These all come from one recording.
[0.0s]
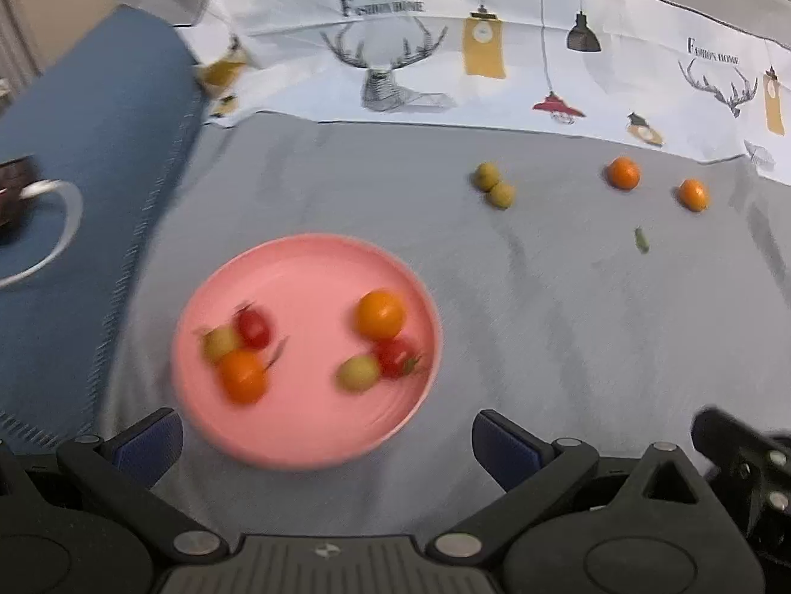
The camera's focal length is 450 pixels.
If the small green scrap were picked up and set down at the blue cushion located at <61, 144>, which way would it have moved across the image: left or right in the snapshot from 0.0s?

left

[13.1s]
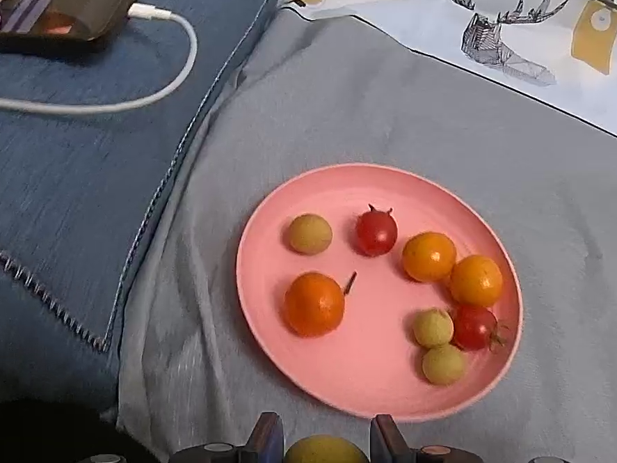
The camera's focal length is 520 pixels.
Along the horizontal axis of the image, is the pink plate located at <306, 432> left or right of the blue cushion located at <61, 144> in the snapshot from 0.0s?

right

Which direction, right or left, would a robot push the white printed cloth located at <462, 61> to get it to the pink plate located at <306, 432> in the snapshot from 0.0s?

left

